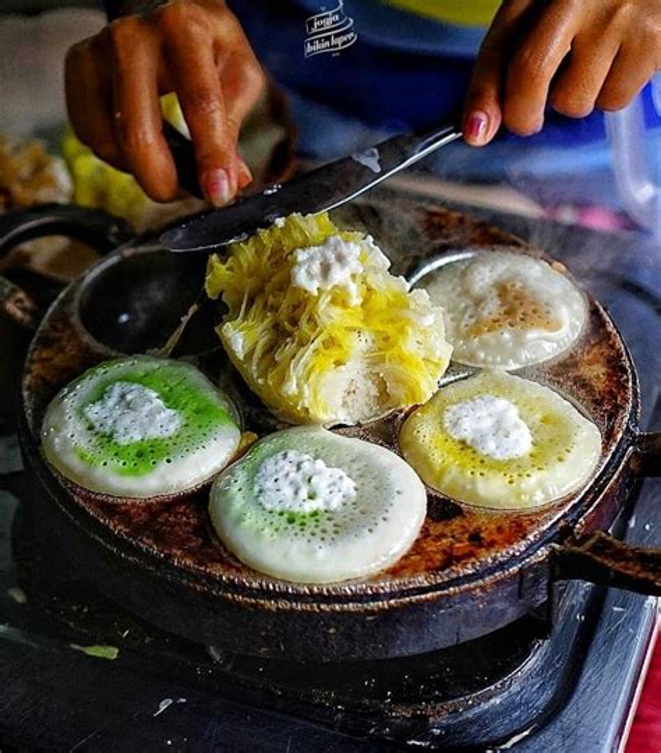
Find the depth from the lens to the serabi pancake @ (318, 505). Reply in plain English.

The camera is separated from the serabi pancake @ (318, 505) by 64.2 centimeters.

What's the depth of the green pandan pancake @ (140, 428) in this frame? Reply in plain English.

The scene depth at the green pandan pancake @ (140, 428) is 68.0 centimeters.

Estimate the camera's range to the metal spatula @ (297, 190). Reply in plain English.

From the lens, the metal spatula @ (297, 190) is about 74.6 centimeters away.

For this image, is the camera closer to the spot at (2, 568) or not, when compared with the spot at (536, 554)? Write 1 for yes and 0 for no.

0

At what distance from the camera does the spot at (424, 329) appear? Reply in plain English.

The spot at (424, 329) is at a depth of 68.7 centimeters.

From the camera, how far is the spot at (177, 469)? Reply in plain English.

The depth of the spot at (177, 469) is 66.3 centimeters.

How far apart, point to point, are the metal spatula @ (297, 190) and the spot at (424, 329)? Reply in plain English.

The straight-line distance between the metal spatula @ (297, 190) and the spot at (424, 329) is 10.8 centimeters.

